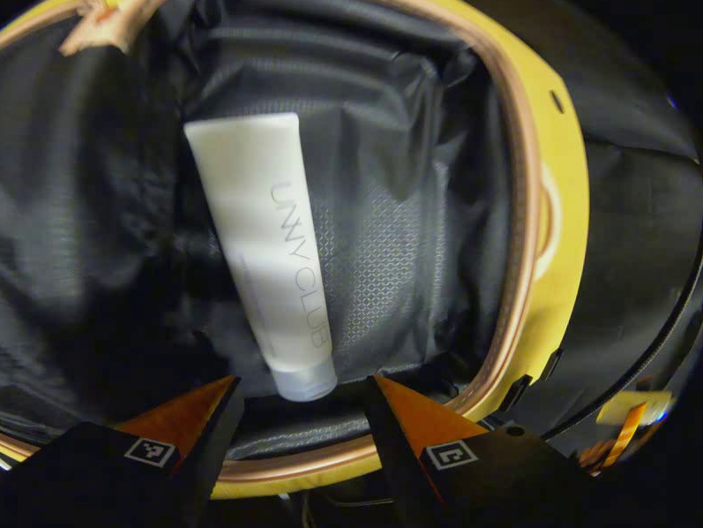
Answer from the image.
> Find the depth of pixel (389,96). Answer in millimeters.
160 millimeters or so.
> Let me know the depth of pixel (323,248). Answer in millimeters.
Looks like 165 millimeters.
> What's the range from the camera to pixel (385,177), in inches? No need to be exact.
About 7 inches from the camera.
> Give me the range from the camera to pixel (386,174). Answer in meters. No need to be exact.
0.17 meters.
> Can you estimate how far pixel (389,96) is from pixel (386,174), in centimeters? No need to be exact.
7 centimeters
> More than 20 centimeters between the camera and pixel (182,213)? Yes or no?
No.
